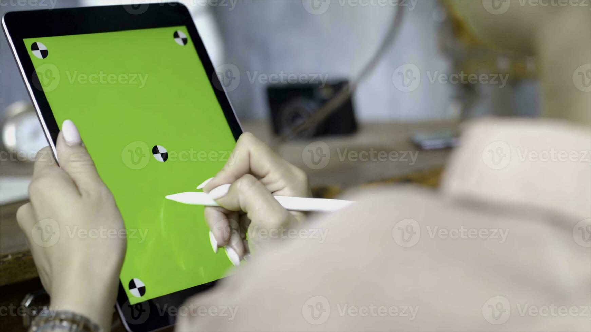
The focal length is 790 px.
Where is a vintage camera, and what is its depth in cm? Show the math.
Pixel: (306, 105)
Opposite edges: (269, 100), (354, 117)
Apparent size = √((354 − 269)² + (117 − 100)²) = 87 px
Physical size ≈ 12.3 cm
Depth = focal length × physical size / apparent size = 790 × 12.3 / 87 = 111.7 cm
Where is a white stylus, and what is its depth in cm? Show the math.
Pixel: (281, 199)
Opposite edges: (165, 197), (351, 202)
Apparent size = √((351 − 165)² + (202 − 197)²) = 186 px
Physical size ≈ 13.7 cm
Depth = focal length × physical size / apparent size = 790 × 13.7 / 186 = 58.2 cm
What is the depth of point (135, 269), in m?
0.581
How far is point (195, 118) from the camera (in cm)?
64.6
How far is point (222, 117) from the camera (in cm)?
66.0
